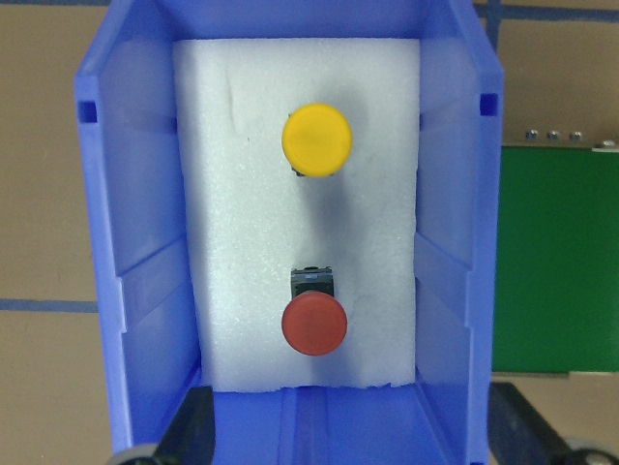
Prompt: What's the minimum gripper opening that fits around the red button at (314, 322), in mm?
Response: 37

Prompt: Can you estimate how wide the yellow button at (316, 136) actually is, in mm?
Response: 38

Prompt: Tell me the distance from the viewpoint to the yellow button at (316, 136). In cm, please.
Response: 24.3

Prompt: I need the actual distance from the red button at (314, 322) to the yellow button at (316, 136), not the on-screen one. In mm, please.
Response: 105

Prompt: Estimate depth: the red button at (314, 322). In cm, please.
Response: 25.9

